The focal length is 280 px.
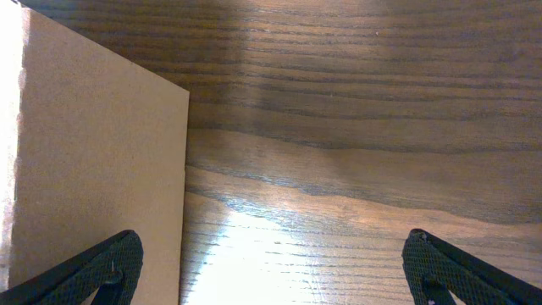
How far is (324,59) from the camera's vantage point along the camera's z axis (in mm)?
150

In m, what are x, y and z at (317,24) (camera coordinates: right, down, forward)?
(0.027, -0.070, 0.150)

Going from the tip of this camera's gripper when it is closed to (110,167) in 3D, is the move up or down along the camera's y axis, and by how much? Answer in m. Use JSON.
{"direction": "up", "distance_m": 0.029}

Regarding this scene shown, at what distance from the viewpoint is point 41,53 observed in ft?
0.224

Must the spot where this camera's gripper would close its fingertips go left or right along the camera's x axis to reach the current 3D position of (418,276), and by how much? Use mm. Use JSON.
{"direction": "right", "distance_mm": 45}

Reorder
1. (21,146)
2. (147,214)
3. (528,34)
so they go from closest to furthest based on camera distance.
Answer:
(21,146) → (147,214) → (528,34)

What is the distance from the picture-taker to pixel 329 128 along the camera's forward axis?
0.495ft

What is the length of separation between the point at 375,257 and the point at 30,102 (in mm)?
160

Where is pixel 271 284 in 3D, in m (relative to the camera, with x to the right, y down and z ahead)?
(0.002, 0.076, 0.157)

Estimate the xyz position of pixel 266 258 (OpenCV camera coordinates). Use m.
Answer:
(-0.001, 0.061, 0.156)

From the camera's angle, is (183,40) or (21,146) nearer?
(21,146)

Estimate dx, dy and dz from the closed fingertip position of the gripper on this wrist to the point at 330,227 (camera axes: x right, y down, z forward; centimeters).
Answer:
(3.5, 0.7, 5.8)

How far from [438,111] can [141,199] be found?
5.99 inches

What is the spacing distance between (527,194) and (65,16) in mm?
278

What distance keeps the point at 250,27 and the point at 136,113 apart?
83 mm

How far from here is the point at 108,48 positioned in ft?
0.529

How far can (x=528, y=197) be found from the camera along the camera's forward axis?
0.467ft

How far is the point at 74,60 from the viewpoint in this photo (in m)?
0.077

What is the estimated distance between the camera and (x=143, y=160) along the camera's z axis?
11.3 centimetres

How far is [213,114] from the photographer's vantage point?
6.16 inches

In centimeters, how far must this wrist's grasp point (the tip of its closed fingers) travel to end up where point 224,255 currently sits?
7.3

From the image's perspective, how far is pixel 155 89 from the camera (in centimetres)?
12.0

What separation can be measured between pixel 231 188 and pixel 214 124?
0.123 ft

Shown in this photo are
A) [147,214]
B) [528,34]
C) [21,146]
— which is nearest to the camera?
[21,146]

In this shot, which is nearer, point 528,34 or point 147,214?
point 147,214

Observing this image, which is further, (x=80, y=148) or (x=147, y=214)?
(x=147, y=214)
